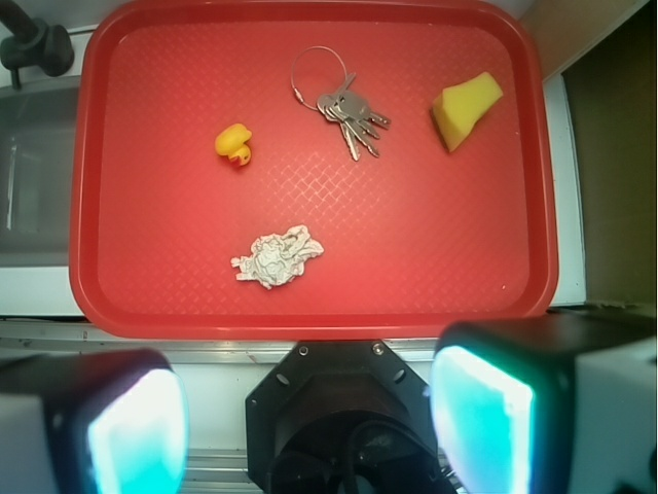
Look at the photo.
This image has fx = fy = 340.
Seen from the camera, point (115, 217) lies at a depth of 28 cm.
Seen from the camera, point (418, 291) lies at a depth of 28 cm.
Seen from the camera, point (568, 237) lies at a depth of 30 cm.
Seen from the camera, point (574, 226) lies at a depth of 30 cm.
